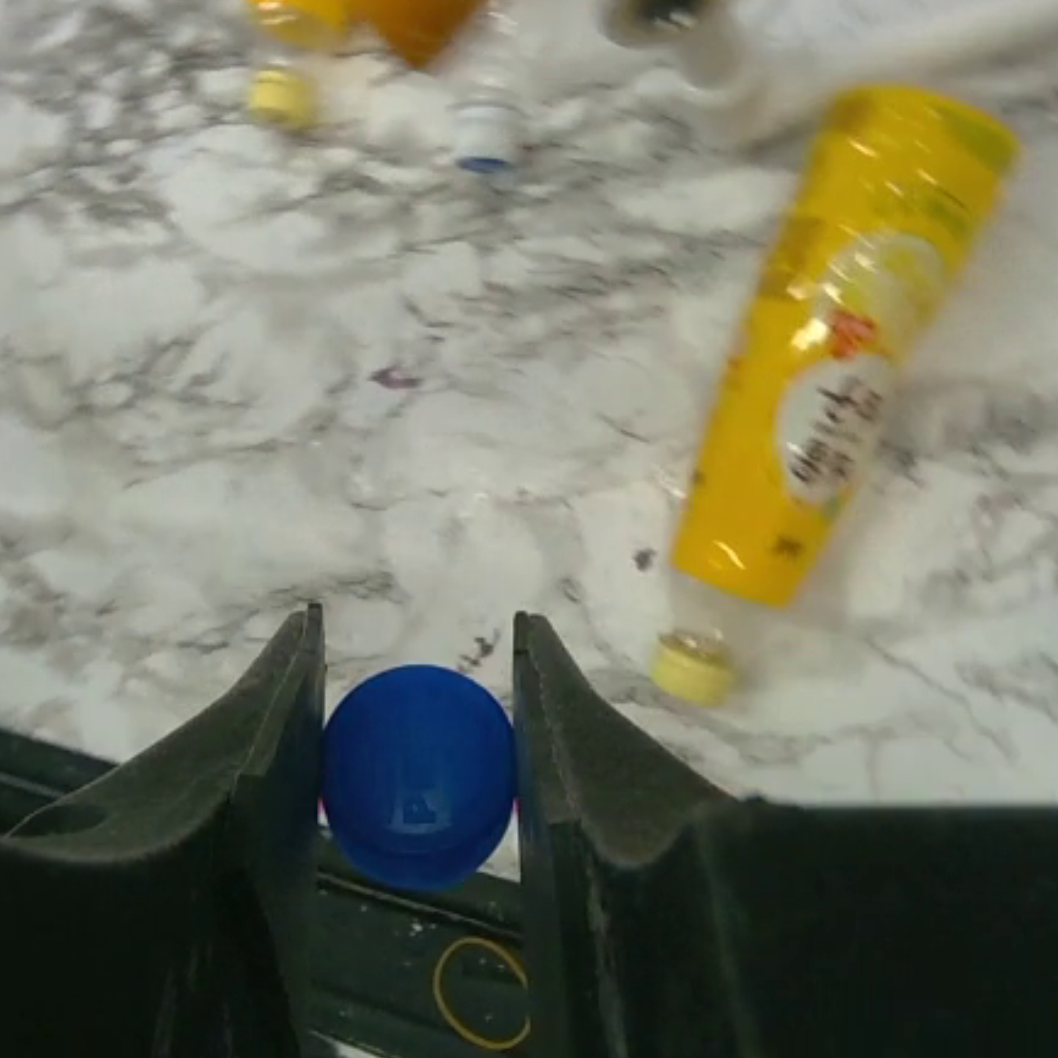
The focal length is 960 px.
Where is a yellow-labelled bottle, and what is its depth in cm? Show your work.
Position in the image: (907, 167)
Edges: (664, 690), (941, 96)
Span in pixels = sqrt((941 - 664)^2 + (690 - 96)^2) = 655 px
Physical span ≈ 21.3 cm
Distance from the camera = focal length * physical span / span in pixels = 960 * 21.3 / 655 = 31.2 cm
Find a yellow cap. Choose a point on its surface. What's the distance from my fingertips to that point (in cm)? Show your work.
Where the fingertips would meet: pixel (434, 643), depth ≈ 14.9 cm
Yellow cap: pixel (282, 101), depth ≈ 46.4 cm
Ahead = object depth - fingertip depth = 46.4 - 14.9 = 31.5 cm
Right of the fingertips ≈ -8.6 cm
Down from the fingertips ≈ -22.2 cm
Total distance = sqrt(ahead^2 + right^2 + down^2) = sqrt(31.5^2 + (-8.6)^2 + (-22.2)^2) = 39.5 cm
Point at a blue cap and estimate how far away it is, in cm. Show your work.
Position in the image: (419, 741)
Edges: (419, 665), (419, 888)
Span in pixels = 888 - 665 = 223 px
Physical span ≈ 3.0 cm
Distance from the camera = focal length * physical span / span in pixels = 960 * 3.0 / 223 = 12.9 cm
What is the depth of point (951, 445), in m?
0.345
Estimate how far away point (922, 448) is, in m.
0.349
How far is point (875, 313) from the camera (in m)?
0.297
